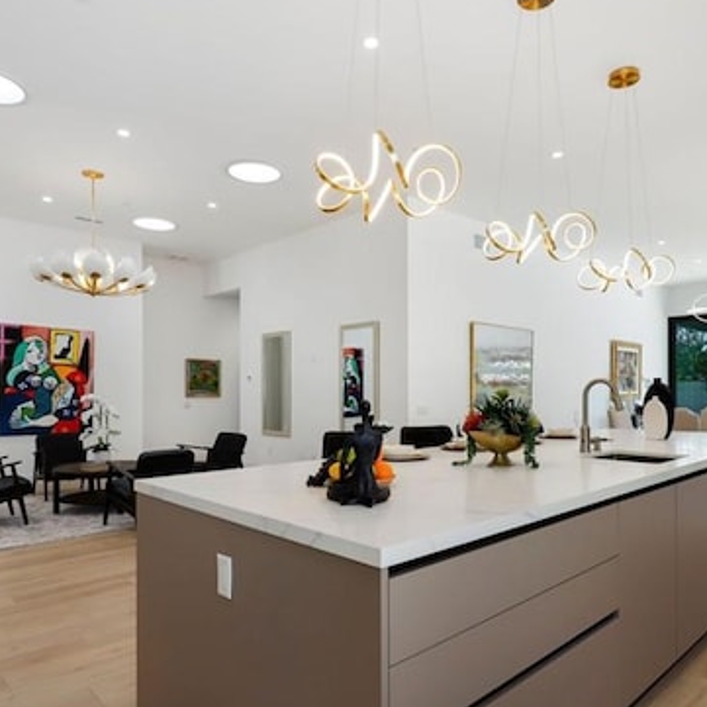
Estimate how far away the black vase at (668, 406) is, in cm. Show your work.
Edge pixels: (666, 383), (661, 438)
True size ≈ 34.5 cm
Size in the image = √((666 - 661)² + (438 - 383)²) = 55 px
Focal length ≈ 560 px
Distance from the camera = focal length × true size / size in the image = 560 × 34.5 / 55 = 351.3 cm
